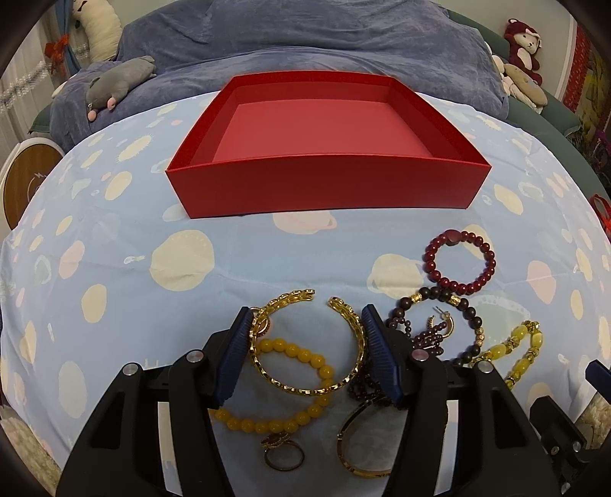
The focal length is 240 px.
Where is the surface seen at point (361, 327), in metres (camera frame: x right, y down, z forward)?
(0.029, 0.042, 0.117)

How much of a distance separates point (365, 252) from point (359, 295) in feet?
0.103

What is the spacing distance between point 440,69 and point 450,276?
3.849ft

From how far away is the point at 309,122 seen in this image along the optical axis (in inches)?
10.03

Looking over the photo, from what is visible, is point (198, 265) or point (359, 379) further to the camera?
point (198, 265)

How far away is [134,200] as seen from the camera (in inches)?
7.35

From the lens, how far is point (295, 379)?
10.7cm

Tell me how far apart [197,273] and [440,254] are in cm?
16.8

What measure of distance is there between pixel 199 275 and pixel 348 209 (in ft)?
0.377

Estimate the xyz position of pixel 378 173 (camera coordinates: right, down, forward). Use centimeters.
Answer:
(4.7, -4.9, 14.3)

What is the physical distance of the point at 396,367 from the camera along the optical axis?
0.225 ft

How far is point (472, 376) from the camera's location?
5.6 cm

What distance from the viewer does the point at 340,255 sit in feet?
0.490

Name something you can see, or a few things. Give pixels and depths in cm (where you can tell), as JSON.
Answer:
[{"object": "thin gold bangle", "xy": [357, 440]}, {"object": "open gold chain-link bangle", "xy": [306, 344]}, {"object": "red open box", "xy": [328, 184], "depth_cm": 15.0}, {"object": "spotted blue cloth", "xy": [153, 306], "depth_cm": 12.8}, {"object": "small ring", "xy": [285, 457]}, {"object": "hoop earring", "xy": [451, 326]}]

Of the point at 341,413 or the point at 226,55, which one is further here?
the point at 226,55

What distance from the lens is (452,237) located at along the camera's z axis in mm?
154

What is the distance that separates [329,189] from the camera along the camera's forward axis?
15.4cm

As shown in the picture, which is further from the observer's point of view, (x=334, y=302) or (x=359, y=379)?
(x=334, y=302)
